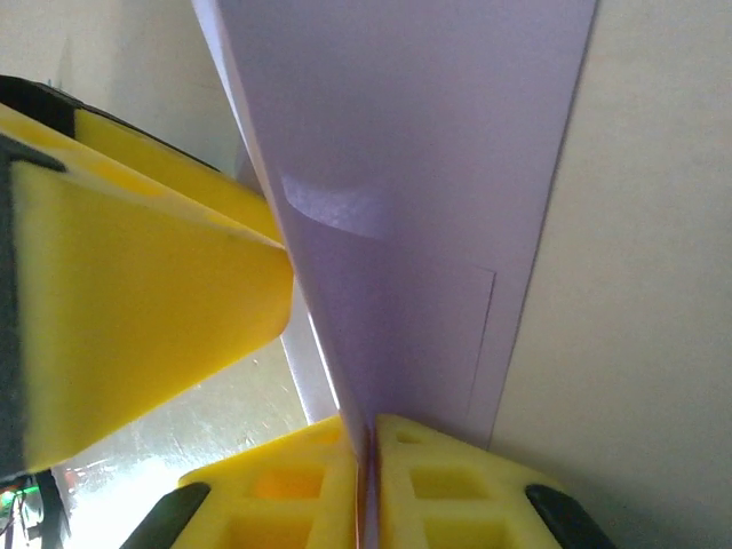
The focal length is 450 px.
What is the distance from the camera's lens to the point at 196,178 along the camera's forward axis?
116 mm

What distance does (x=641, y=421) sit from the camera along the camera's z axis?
6.5 cm

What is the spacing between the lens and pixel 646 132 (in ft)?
0.207

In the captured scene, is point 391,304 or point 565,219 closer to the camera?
point 565,219

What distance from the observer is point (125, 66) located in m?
0.201

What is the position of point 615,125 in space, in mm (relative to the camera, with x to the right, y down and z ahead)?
(37, -22, 66)

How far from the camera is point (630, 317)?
6.5 cm

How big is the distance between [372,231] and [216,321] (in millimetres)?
41

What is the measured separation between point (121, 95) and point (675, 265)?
8.95 inches

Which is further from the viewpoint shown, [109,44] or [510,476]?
[109,44]

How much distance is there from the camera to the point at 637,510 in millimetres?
65

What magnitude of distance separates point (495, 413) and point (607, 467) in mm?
19

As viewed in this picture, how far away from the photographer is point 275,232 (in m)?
0.120

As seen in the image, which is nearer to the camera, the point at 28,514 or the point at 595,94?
the point at 595,94

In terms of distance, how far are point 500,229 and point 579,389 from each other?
29 millimetres

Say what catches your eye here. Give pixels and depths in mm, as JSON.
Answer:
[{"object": "paper", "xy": [400, 172], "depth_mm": 94}]

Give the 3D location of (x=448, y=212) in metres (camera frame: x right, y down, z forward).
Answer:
(0.016, -0.012, 0.086)

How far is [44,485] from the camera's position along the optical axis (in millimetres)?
327
